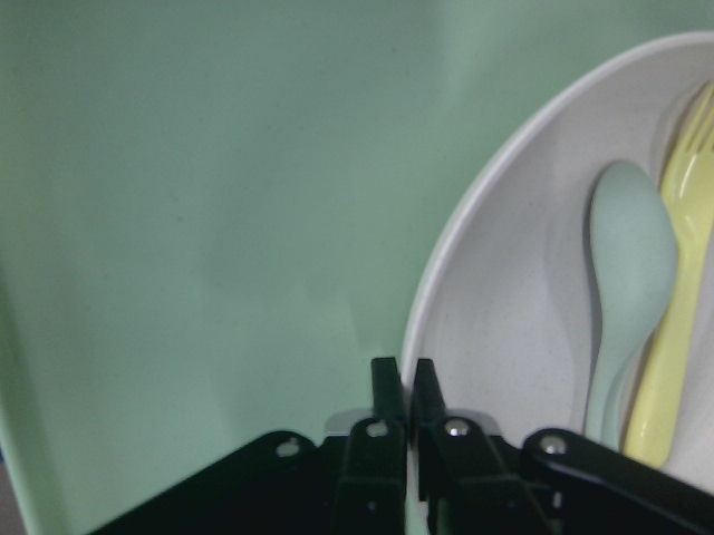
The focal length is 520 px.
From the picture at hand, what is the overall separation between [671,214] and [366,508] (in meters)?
0.174

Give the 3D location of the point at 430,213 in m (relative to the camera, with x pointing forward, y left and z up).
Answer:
(0.184, -0.022, 0.018)

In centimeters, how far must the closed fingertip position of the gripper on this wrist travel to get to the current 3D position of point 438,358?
1.9

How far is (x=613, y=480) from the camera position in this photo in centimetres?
9.4

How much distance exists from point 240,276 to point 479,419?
3.25 inches

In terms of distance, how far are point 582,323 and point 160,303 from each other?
148mm

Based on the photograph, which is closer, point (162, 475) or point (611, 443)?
point (162, 475)

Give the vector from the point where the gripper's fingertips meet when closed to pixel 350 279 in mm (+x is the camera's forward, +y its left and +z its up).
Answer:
(17, 17, 34)

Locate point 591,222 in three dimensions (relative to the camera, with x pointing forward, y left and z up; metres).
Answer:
(0.178, -0.077, 0.015)

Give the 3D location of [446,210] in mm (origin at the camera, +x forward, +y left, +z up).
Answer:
(186, -29, 20)

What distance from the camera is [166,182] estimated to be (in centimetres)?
14.5

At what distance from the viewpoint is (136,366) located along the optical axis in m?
0.154

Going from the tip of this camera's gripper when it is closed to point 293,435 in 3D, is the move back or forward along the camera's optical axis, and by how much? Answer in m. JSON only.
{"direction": "back", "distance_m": 0.046}

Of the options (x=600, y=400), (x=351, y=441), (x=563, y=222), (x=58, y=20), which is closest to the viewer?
(x=351, y=441)

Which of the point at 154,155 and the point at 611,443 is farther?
the point at 611,443

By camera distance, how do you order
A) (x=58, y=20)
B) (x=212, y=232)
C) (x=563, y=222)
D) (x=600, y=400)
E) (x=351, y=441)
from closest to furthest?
1. (x=351, y=441)
2. (x=58, y=20)
3. (x=212, y=232)
4. (x=563, y=222)
5. (x=600, y=400)

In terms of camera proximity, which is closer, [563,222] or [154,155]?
[154,155]

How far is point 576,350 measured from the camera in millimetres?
197

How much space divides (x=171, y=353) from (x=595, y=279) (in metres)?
0.148

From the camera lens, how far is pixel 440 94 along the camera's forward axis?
0.569 ft

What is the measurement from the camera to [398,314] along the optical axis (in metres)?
0.188

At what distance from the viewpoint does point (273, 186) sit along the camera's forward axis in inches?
6.19

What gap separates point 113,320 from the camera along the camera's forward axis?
0.148 metres

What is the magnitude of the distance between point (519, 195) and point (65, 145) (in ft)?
0.429

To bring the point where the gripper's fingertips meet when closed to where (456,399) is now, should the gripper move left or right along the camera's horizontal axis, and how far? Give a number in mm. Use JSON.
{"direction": "right", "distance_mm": 20}

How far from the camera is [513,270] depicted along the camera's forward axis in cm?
17.6

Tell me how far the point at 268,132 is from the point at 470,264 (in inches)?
2.94
